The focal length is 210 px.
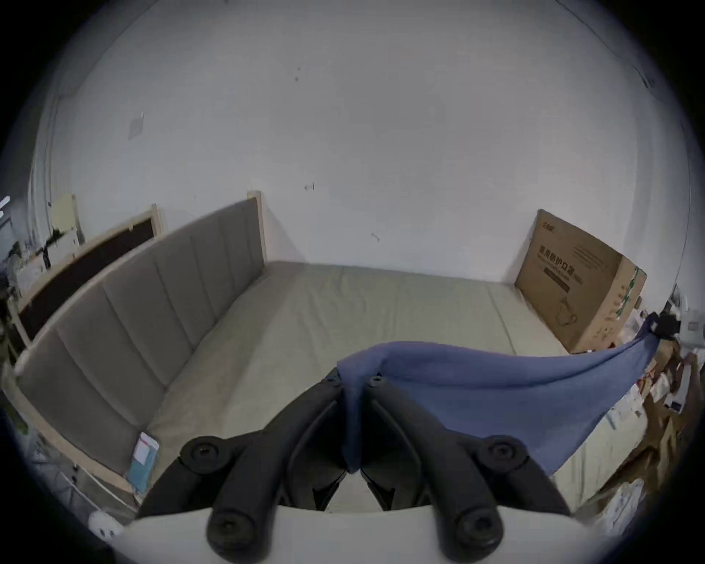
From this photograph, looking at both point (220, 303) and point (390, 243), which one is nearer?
point (220, 303)

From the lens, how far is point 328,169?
0.848 metres

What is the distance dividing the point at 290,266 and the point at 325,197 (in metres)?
0.385

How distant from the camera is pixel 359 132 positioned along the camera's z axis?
753 millimetres

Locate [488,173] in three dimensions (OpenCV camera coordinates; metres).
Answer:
(0.649, -0.526, 0.771)

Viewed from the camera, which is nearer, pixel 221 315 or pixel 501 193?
pixel 221 315

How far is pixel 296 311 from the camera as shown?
2.426ft

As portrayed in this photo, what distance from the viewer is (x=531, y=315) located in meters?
0.776

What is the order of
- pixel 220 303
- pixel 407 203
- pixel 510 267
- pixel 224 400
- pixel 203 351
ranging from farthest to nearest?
pixel 510 267
pixel 407 203
pixel 220 303
pixel 203 351
pixel 224 400

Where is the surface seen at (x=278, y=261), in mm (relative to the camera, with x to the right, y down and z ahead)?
(-405, -119, 1083)

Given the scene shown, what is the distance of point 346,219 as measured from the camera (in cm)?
96.7

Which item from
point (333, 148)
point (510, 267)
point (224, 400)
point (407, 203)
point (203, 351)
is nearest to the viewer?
point (224, 400)

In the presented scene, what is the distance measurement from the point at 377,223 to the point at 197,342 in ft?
2.926

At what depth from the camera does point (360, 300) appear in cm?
82.1

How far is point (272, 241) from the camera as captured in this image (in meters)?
1.043

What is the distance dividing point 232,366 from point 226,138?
1049 mm

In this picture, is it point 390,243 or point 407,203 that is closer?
point 407,203

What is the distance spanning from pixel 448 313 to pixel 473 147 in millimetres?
766

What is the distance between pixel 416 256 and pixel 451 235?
0.691 feet

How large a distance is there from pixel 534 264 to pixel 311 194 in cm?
125.2

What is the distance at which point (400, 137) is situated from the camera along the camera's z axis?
2.458 feet

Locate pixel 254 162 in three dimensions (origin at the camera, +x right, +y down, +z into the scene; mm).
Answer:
(-477, -586, 834)

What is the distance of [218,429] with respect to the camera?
0.341 meters
